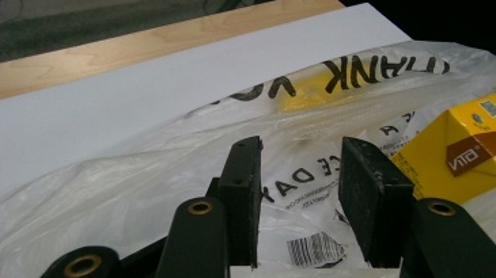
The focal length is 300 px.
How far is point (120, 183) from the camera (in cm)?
18.3
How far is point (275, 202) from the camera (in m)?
0.203
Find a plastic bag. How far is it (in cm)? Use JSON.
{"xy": [154, 178], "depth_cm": 19.0}
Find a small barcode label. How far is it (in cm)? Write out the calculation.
Pixel: (314, 251)
Opposite edges: (289, 257), (342, 244)
Size in the image = sqrt((342 - 289)^2 + (257 - 244)^2) = 55 px
Real size ≈ 3.6 cm
Distance from the camera = focal length * real size / size in the image = 300 * 3.6 / 55 = 19.6 cm
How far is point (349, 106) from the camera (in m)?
0.252
